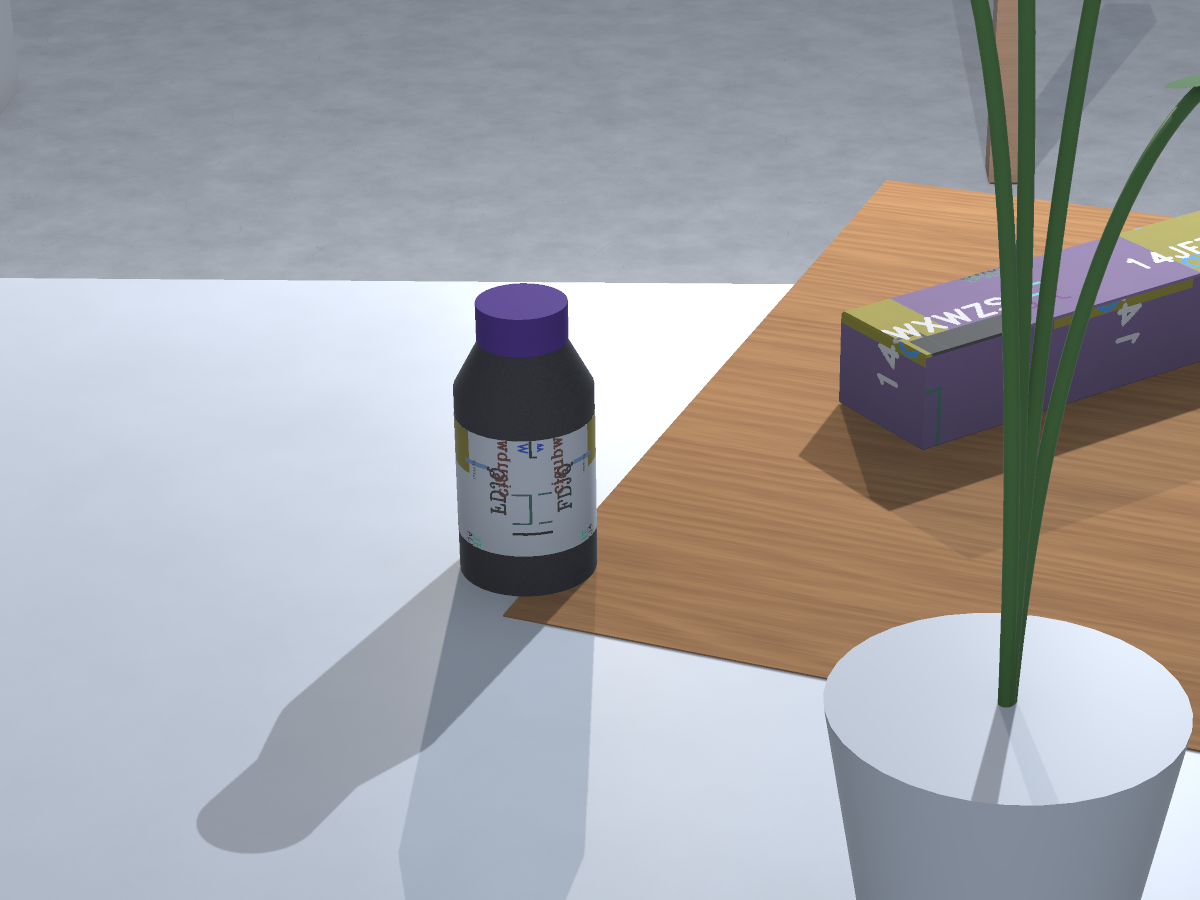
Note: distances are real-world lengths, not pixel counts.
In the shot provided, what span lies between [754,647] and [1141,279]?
0.861 ft

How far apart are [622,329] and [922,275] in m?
0.135

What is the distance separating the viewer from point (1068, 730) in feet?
2.209

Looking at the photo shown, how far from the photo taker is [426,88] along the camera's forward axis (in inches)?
144.06

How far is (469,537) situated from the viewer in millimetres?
905

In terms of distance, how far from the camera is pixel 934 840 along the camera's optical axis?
2.160ft

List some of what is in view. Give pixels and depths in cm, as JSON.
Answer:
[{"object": "bottle", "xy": [525, 447], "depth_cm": 88.0}]

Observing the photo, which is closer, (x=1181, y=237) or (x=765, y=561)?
(x=765, y=561)

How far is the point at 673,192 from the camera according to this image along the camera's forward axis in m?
3.299

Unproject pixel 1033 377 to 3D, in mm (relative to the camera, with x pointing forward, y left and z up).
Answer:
(650, -103, 17)

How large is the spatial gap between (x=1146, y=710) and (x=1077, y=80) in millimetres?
160

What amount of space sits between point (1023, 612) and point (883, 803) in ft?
0.194

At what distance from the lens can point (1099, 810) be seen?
649mm

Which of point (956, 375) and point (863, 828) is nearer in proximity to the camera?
point (863, 828)

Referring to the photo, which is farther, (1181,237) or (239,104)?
(239,104)

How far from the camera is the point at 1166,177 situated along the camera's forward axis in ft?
10.900

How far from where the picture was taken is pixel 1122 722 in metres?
0.676

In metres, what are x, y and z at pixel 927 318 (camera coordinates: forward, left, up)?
(1.010, -0.121, 0.048)
